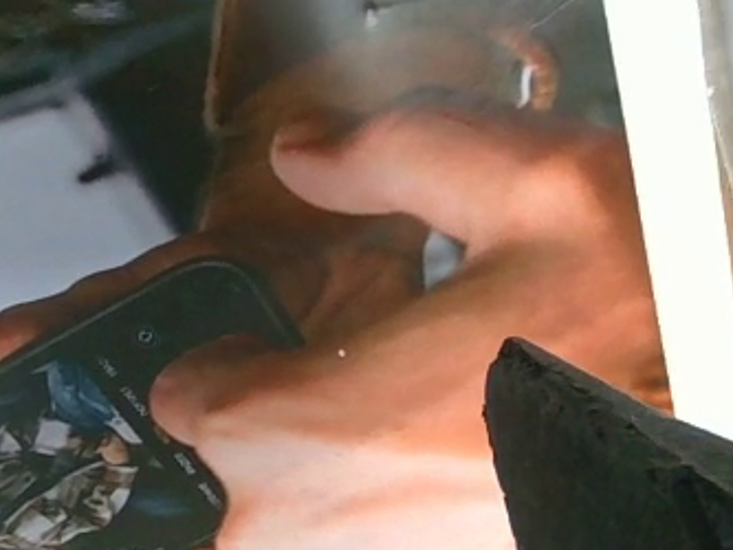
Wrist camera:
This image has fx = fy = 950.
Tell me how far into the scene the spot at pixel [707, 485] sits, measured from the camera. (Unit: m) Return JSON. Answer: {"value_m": 0.09}
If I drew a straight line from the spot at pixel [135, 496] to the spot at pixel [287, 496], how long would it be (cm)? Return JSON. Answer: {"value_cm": 3}
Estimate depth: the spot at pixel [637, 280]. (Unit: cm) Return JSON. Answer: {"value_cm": 21}
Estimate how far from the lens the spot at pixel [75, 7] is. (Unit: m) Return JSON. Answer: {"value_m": 0.14}
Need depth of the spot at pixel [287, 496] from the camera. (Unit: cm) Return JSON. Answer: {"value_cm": 21}
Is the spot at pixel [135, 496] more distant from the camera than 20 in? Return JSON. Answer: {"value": false}
